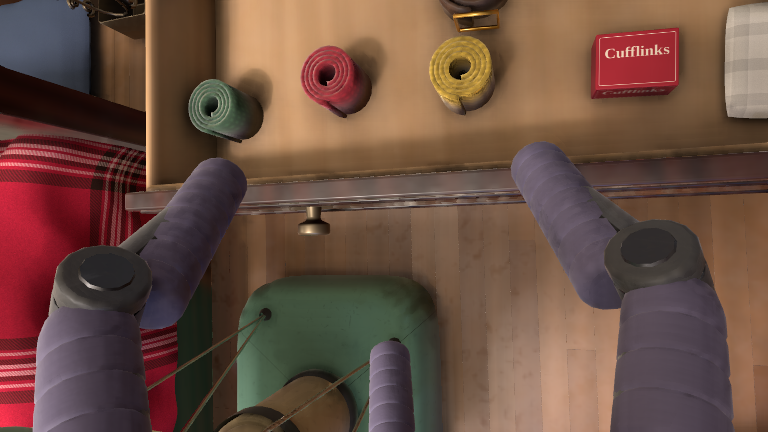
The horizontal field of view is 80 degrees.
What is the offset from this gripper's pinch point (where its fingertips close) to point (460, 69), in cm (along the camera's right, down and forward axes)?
(7.5, -15.4, 31.6)

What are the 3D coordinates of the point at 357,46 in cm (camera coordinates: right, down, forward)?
(-2.9, -18.7, 50.5)

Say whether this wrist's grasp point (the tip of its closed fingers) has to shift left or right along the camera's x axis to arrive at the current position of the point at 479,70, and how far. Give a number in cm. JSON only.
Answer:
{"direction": "right", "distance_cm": 8.5}

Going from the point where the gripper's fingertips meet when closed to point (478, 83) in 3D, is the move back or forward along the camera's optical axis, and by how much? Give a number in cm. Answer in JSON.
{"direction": "forward", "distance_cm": 27.6}

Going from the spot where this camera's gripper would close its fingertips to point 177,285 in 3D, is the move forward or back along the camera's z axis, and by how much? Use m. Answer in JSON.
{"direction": "back", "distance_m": 0.047}

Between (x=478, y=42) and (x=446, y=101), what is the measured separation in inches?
2.33

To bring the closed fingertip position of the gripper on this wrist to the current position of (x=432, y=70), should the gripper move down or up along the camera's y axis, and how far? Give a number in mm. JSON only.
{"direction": "up", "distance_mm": 144}

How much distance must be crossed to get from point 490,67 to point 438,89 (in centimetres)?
4.9

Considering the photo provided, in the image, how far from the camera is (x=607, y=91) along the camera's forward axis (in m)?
0.409

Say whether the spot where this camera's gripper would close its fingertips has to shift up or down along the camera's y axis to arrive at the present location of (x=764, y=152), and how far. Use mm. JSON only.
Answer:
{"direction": "up", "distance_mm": 52}

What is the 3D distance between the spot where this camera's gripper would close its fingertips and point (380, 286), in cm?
84.4

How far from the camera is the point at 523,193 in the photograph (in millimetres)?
110

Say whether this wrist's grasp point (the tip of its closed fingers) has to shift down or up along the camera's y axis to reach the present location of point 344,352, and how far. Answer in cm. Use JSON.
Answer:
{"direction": "down", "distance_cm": 26.9}

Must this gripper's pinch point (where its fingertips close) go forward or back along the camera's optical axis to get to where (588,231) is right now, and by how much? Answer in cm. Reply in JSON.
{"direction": "back", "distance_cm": 4.6}

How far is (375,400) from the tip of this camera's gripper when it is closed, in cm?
4.7

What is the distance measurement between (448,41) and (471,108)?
0.073m

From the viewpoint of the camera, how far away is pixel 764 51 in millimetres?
385

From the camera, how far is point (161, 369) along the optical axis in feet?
2.970

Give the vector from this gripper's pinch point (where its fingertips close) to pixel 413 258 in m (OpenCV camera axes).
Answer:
(0.072, 0.091, 0.978)

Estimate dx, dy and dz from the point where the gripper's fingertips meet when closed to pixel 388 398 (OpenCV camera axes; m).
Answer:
(0.002, 0.044, 0.009)
